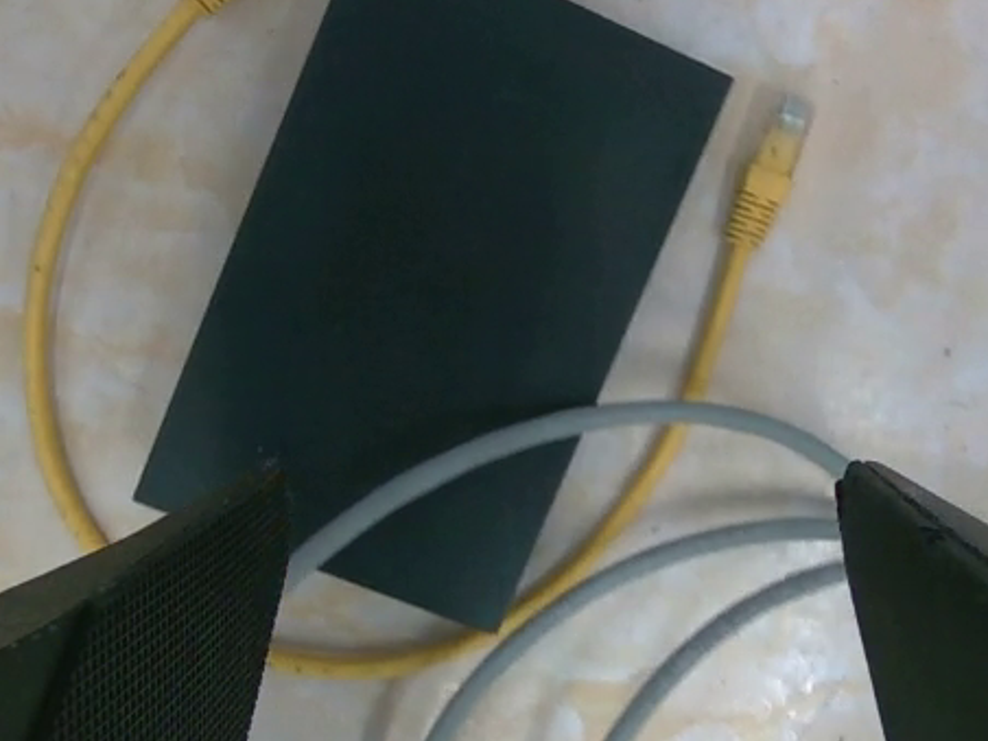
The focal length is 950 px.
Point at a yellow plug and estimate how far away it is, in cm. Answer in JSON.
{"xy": [766, 184], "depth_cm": 26.0}
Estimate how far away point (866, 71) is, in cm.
26.8
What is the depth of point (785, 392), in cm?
27.6
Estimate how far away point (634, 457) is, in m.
0.27
